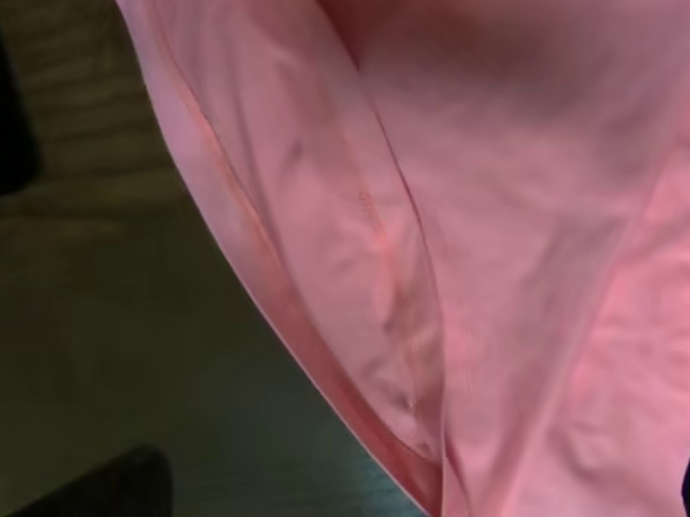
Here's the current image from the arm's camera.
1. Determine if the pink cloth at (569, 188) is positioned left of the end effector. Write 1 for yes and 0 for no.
0
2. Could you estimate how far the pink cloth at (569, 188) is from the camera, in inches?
8.3 inches
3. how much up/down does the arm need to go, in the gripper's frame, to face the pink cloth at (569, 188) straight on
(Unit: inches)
0.4 inches up
